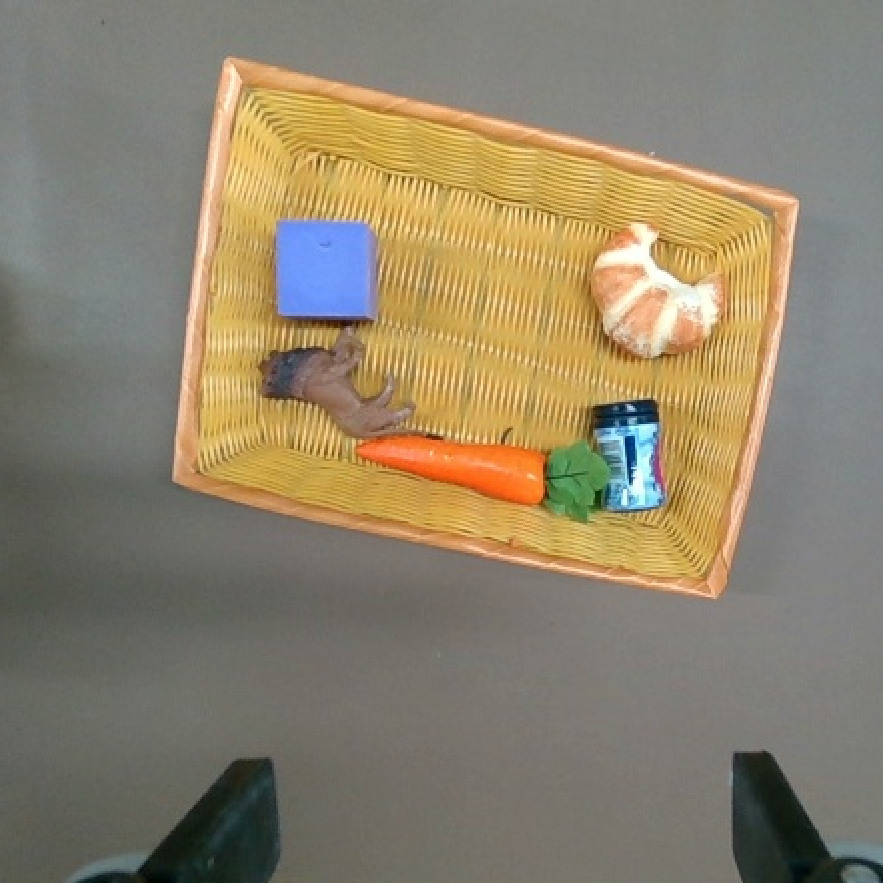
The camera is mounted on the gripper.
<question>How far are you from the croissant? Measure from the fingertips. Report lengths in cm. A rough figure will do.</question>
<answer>43 cm.</answer>
